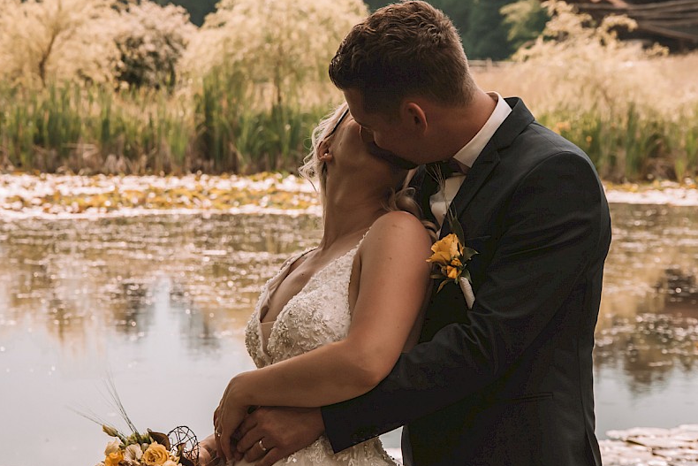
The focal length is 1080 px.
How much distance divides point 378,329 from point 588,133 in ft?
46.4

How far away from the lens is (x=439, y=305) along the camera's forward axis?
7.83ft

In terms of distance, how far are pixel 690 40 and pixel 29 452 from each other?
41.1 m

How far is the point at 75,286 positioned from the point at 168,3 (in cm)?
5256

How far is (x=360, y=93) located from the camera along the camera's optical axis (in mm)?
2315

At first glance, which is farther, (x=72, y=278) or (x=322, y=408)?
(x=72, y=278)

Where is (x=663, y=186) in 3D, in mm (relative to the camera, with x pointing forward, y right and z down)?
(15100, 4396, -655)

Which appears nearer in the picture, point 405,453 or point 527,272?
point 527,272

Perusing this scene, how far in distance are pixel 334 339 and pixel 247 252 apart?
7490 mm

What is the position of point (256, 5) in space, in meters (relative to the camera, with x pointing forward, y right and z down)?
(20.53, -1.76, -4.32)

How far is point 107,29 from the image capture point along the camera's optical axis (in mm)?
22720

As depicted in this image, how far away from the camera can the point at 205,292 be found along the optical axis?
8.20 metres

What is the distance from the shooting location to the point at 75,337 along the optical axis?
6.91 meters

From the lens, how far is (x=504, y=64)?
39716 mm

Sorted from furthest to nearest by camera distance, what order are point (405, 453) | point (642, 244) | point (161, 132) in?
point (161, 132)
point (642, 244)
point (405, 453)

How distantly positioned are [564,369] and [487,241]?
31cm

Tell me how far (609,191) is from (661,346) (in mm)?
8046

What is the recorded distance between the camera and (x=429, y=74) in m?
2.25

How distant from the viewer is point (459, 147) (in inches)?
94.4

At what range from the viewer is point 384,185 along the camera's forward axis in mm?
2553

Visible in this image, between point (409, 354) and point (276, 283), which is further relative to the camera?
point (276, 283)

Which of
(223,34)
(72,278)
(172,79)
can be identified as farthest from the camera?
(172,79)

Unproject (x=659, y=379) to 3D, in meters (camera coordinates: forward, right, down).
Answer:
(6.07, 1.74, 0.82)
